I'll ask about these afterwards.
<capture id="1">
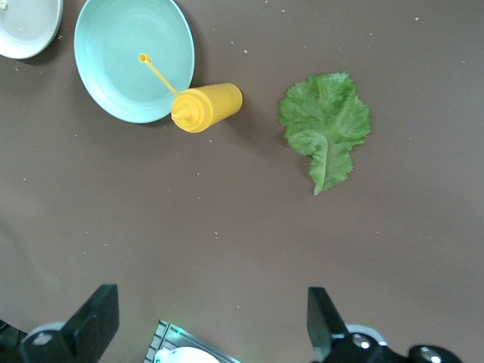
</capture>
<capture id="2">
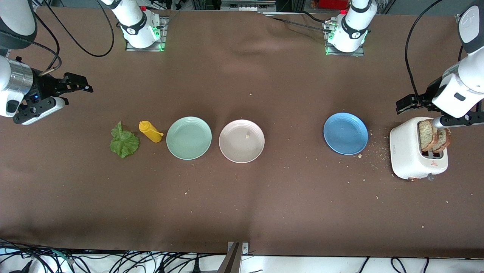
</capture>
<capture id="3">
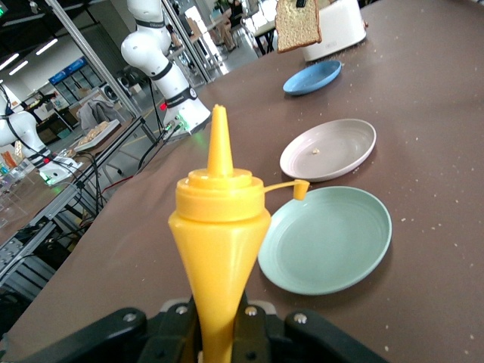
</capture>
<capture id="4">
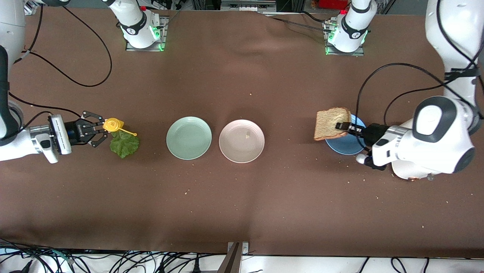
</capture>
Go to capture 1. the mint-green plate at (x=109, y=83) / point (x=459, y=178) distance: 53.1 cm.
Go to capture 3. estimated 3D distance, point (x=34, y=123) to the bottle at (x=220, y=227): 184.6 cm.
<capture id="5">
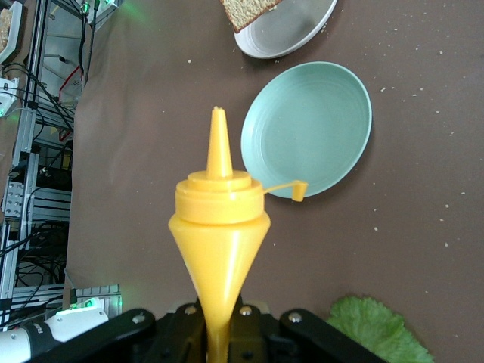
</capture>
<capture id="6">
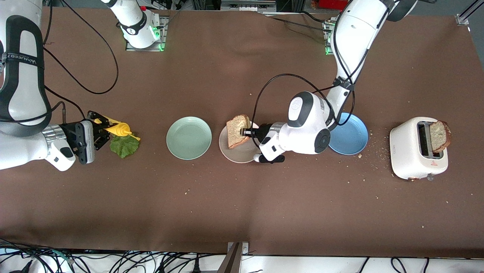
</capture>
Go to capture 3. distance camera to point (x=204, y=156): 92.3 cm.
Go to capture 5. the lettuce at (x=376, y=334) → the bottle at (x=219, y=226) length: 30.4 cm.
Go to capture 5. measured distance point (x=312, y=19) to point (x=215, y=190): 44.2 cm.
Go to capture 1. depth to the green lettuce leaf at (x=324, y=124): 44.6 cm.
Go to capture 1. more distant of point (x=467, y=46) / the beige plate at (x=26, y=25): The beige plate at (x=26, y=25).
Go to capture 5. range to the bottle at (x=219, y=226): 11.1 cm.
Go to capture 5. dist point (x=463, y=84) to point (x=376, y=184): 14.4 cm.
